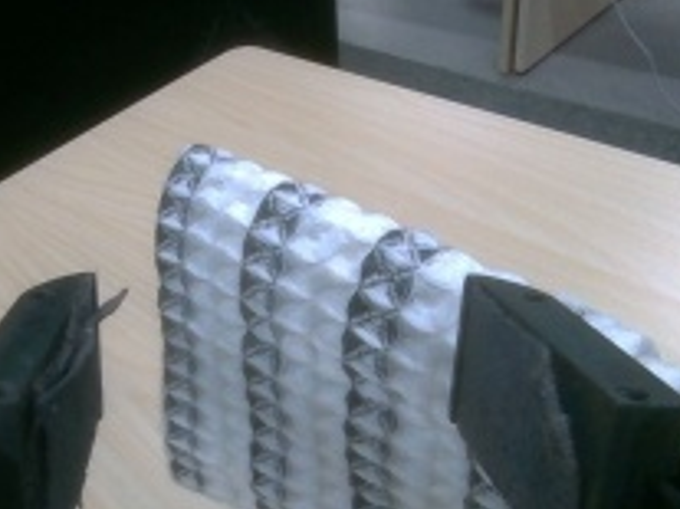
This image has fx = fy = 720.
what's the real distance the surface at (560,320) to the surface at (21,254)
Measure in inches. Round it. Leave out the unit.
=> 19
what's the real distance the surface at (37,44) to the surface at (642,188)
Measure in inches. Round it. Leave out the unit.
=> 41
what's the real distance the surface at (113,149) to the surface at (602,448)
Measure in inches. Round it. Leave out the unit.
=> 22
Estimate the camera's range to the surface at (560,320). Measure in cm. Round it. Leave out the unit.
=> 9
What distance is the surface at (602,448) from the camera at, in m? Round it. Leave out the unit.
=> 0.07
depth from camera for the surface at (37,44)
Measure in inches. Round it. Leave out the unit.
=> 47
